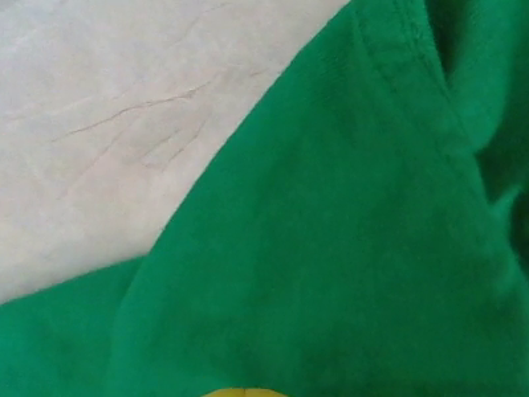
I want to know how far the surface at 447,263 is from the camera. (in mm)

94 millimeters

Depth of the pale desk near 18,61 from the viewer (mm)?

159 millimeters

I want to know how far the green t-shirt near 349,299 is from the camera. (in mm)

104 millimeters

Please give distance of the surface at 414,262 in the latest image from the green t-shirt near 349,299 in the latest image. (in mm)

15 millimeters

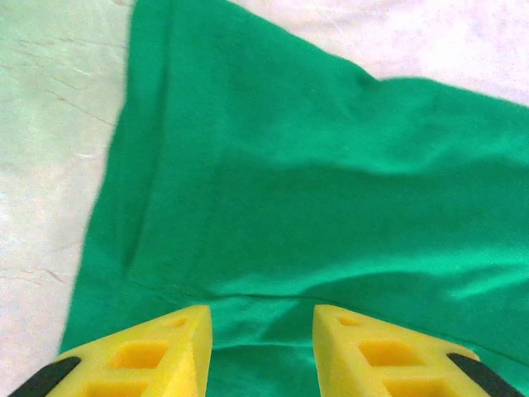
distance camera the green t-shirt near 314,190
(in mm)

110 millimeters

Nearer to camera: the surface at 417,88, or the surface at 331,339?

The surface at 331,339

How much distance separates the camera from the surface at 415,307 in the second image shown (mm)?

117 millimeters

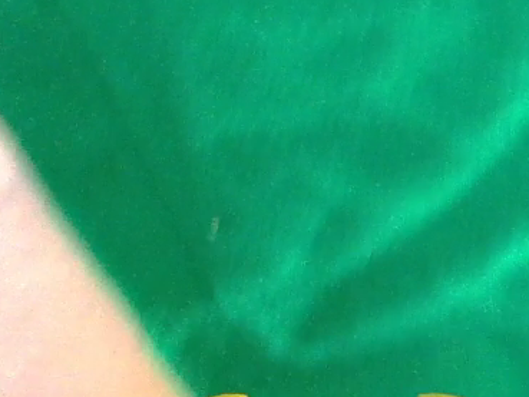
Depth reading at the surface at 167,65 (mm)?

90 millimeters

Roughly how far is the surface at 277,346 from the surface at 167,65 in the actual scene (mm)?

53 millimeters

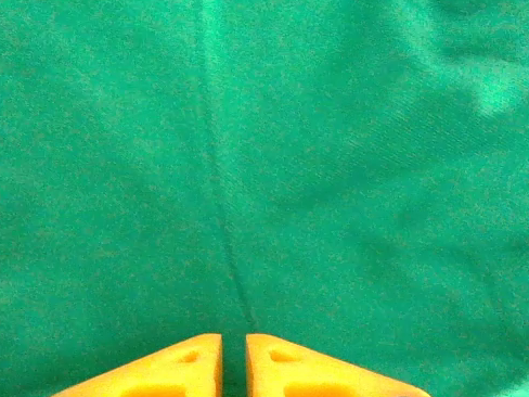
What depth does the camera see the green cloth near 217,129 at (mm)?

105 millimeters

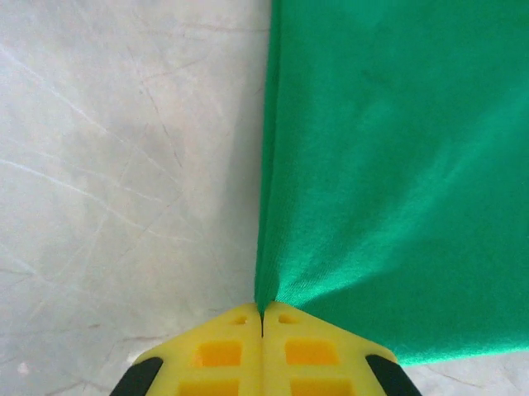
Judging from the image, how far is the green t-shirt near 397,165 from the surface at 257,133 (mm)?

48 millimeters

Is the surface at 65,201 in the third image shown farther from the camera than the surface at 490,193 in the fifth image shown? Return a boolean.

False

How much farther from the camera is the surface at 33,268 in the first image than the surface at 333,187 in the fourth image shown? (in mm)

56 millimeters

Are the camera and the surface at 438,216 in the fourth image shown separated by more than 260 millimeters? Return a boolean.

False

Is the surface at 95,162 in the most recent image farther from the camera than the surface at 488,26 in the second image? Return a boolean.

False

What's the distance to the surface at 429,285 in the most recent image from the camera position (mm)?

118 millimeters

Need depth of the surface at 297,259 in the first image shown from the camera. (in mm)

108 millimeters

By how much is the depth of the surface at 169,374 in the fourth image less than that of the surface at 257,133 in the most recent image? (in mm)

35 millimeters

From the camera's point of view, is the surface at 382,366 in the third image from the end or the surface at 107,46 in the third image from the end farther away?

The surface at 382,366 in the third image from the end

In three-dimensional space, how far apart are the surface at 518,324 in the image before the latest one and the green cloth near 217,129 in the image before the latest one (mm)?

102 millimeters

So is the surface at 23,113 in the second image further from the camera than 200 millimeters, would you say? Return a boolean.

False

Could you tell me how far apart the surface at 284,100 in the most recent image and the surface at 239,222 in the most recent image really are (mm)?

41 millimeters

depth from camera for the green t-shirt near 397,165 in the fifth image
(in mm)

109 millimeters

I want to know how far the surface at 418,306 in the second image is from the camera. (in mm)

117 millimeters

